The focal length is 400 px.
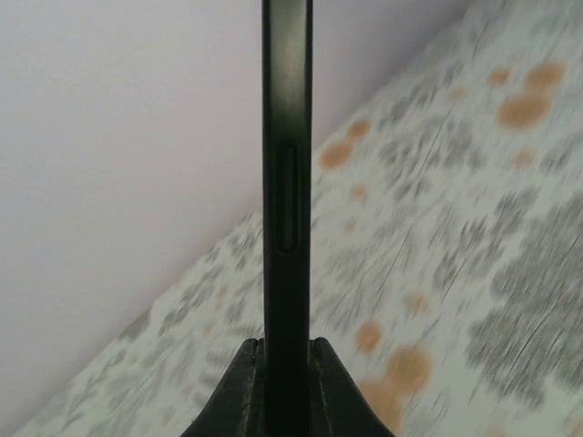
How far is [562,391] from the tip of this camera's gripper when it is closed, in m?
0.214

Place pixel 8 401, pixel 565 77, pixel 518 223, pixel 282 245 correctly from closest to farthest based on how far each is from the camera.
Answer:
1. pixel 282 245
2. pixel 518 223
3. pixel 565 77
4. pixel 8 401

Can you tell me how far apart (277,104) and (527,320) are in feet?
0.859

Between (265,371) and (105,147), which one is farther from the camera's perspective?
(105,147)

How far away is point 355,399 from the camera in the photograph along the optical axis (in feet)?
0.206

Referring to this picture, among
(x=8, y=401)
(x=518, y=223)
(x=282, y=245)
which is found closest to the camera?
(x=282, y=245)

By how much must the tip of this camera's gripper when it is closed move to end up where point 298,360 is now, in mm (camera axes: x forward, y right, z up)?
(-27, 3, 10)

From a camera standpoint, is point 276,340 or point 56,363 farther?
point 56,363

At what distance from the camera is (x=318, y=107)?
17.64 inches

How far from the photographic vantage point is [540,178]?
30.3 centimetres

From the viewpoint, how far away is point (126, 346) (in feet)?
1.490

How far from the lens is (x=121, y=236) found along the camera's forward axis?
0.418 m

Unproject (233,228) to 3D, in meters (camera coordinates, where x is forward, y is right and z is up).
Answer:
(0.468, -0.069, -0.013)

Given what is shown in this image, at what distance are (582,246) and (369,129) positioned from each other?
233 mm

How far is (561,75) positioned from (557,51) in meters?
0.031

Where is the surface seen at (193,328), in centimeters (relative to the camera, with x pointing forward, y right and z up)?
(41.1, -10.3, -11.5)

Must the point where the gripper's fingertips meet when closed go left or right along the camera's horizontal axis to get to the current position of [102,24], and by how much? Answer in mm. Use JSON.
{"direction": "left", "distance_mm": 151}

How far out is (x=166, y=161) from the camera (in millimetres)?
397

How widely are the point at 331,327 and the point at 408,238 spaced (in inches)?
3.87

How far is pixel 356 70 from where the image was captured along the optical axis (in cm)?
44.6

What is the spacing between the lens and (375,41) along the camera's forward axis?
43.7 centimetres

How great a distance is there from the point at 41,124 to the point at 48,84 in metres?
0.035

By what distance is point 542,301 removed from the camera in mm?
258

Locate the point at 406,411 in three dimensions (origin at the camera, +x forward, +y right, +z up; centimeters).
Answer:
(26.4, 7.6, -12.8)

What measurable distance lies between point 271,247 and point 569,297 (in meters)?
0.262

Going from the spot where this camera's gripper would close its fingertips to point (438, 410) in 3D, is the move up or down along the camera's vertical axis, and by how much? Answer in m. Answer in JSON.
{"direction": "down", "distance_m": 0.089}

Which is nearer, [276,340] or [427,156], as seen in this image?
[276,340]
